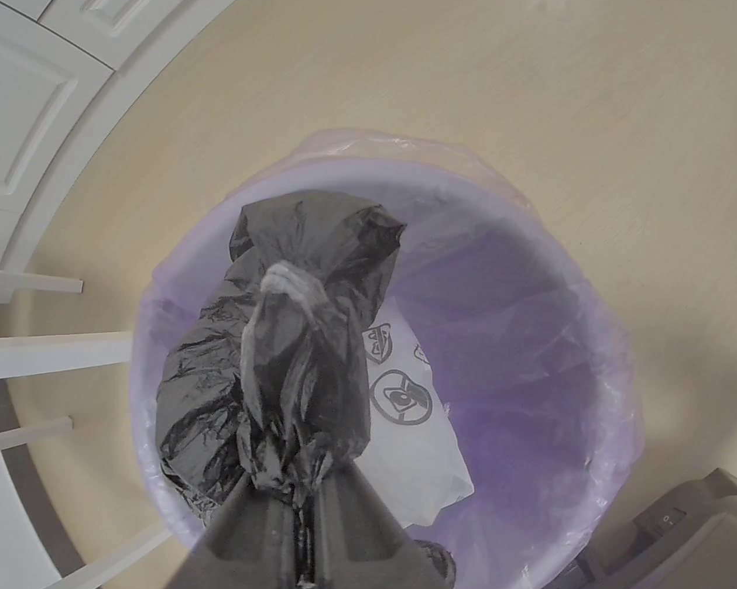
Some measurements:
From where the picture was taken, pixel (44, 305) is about 47.6 centimetres away.
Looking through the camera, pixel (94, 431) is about 43.4 centimetres away.
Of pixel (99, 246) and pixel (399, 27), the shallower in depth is pixel (399, 27).
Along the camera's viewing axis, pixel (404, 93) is 34.9 centimetres out.
